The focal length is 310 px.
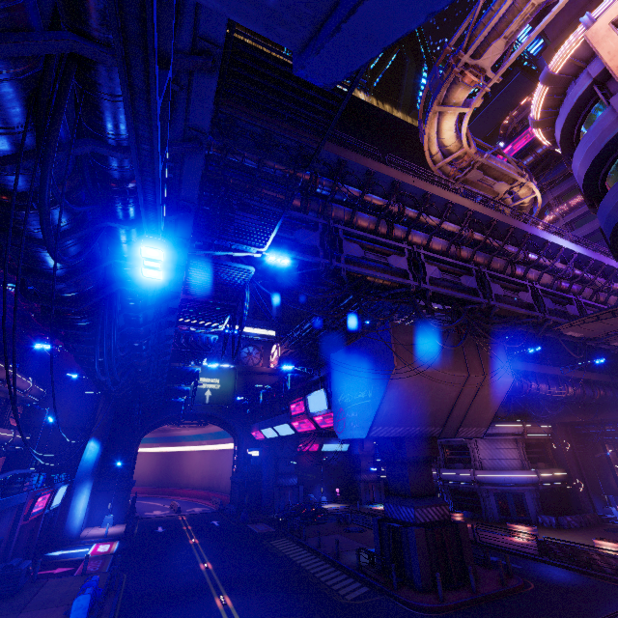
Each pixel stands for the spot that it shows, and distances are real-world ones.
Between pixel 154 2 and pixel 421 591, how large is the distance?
73.5 feet

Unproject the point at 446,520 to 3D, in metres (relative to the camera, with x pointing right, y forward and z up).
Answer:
(8.23, 18.48, -12.68)

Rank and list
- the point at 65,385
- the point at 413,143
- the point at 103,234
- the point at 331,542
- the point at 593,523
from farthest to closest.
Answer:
1. the point at 413,143
2. the point at 65,385
3. the point at 593,523
4. the point at 331,542
5. the point at 103,234

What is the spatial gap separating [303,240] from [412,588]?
18.9 meters

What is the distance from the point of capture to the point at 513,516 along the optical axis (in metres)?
30.8

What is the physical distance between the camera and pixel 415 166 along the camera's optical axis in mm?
16516

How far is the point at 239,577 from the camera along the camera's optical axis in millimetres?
18719

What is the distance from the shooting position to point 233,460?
148ft

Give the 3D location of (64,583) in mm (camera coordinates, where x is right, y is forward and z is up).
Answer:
(-14111, 17812, -15836)

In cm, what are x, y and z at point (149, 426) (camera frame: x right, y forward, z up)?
(-2066, 3994, -1516)

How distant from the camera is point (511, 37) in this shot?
14.6 meters

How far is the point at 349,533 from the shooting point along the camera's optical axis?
27828mm

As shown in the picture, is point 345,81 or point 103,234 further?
point 345,81

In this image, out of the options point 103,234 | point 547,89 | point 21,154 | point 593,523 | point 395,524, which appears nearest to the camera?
point 21,154

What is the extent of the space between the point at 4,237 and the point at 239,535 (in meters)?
32.1

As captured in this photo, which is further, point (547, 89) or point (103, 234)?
point (547, 89)

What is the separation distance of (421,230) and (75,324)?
640 inches

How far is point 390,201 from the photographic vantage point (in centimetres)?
1495

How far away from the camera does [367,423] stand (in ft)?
60.6

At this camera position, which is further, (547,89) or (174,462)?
(174,462)

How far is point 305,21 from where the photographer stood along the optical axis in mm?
1000

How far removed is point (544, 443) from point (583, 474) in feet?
14.4

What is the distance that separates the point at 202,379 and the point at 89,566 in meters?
22.8
